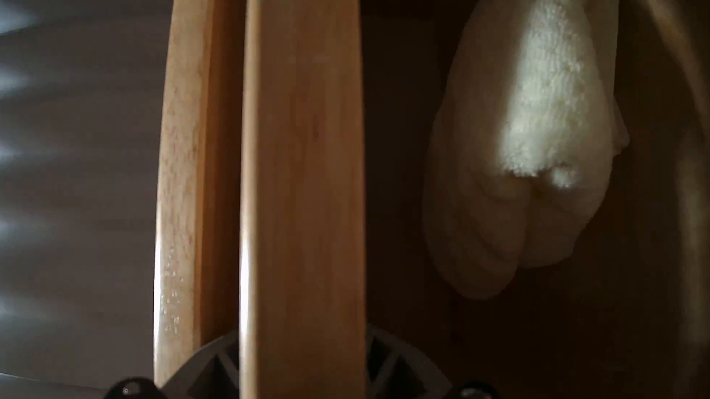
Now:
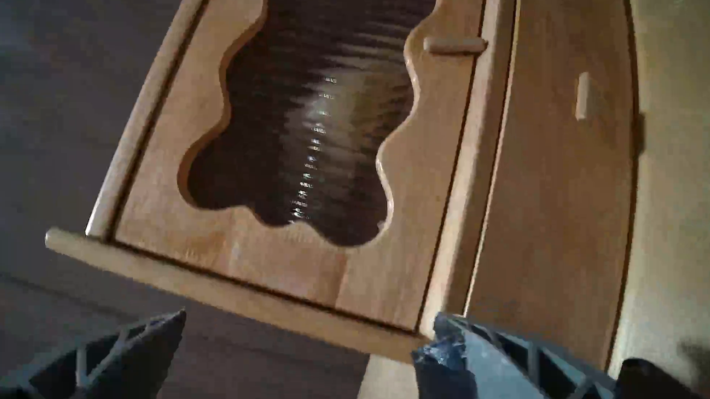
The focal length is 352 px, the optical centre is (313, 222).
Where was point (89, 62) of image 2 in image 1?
[131, 147]
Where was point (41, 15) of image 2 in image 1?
[66, 117]
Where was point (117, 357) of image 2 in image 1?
on the gripper
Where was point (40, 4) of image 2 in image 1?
[61, 107]
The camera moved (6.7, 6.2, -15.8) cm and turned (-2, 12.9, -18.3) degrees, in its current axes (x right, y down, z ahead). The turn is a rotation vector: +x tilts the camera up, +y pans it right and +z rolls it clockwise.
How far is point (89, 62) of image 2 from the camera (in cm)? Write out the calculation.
Match in image 1: (131, 147)
Lens distortion: too large to triangulate
Depth ≈ 98.1 cm
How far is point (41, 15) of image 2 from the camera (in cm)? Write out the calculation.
Match in image 1: (66, 117)
Lens distortion: too large to triangulate
Depth ≈ 94.0 cm
